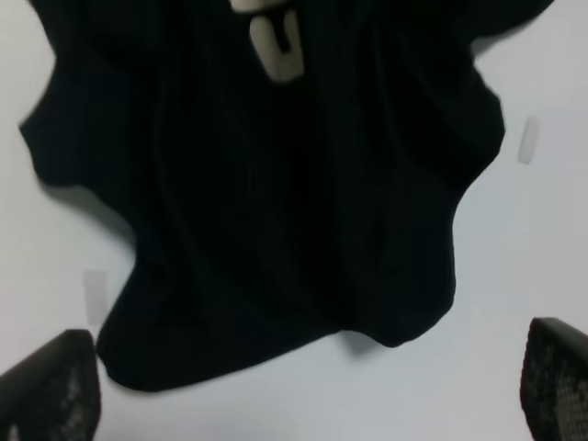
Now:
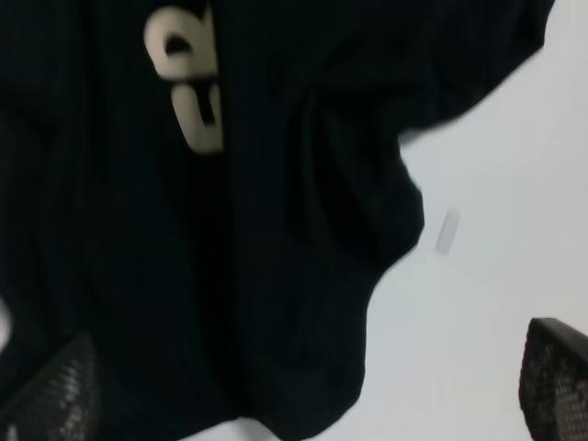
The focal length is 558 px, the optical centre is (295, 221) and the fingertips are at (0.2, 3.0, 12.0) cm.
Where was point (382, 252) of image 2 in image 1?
[464, 164]
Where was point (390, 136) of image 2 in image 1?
[464, 44]
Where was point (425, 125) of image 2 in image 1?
[497, 33]
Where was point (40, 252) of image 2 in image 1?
[155, 184]
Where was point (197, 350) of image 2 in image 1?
[295, 270]
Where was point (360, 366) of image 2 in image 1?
[450, 276]
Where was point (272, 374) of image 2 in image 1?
[367, 285]
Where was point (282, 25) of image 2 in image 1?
out of view
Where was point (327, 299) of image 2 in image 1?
[413, 214]
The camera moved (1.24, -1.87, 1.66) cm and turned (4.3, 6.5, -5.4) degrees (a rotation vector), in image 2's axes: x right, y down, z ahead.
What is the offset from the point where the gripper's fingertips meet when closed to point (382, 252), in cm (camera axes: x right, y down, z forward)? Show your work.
Same point in image 1: (464, 164)
Lens distortion: small
With the camera's turn undone = (464, 164) rotated by (-4.3, -6.5, 5.4) degrees = (399, 220)
Shift in y = 220 − 252 = -32 px
Pixels from centre = 220 − 221 = -1 px
Depth = (focal length × move down − pixels from centre × move ahead) / shift = (558 × (-1.87) − (-1) × 1.66) / (-32) = (-1043.46 − (-1.66)) / (-32) = -1041.8 / (-32) = 32.6 cm
Right of the camera = (x − centre x) × depth / focal length = (382 − 295) × 32.6 / 558 = 5.1 cm
Down from the camera = (y − centre y) × depth / focal length = (252 − 221) × 32.6 / 558 = 1.8 cm
Offset = (right, down, depth) − fingertips = (5.1, 1.8, 32.6) − (0.2, 3.0, 12.0) = (4.9, -1.2, 20.6) cm
Would closing now pinch that exact spot? no
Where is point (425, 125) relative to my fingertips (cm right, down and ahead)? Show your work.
Same point in image 1: (497, 33)
Lens distortion: small
With the camera's turn undone = (497, 33) rotated by (-4.3, -6.5, 5.4) degrees = (438, 100)
Shift in y = 100 − 125 = -25 px
Pixels from centre = 100 − 221 = -121 px
Depth = (focal length × move down − pixels from centre × move ahead) / shift = (558 × (-1.87) − (-121) × 1.66) / (-25) = (-1043.46 − (-200.86)) / (-25) = -842.6 / (-25) = 33.7 cm
Right of the camera = (x − centre x) × depth / focal length = (425 − 295) × 33.7 / 558 = 7.9 cm
Down from the camera = (y − centre y) × depth / focal length = (125 − 221) × 33.7 / 558 = -5.8 cm
Offset = (right, down, depth) − fingertips = (7.9, -5.8, 33.7) − (0.2, 3.0, 12.0) = (7.7, -8.8, 21.7) cm
Would closing now pinch that exact spot? no
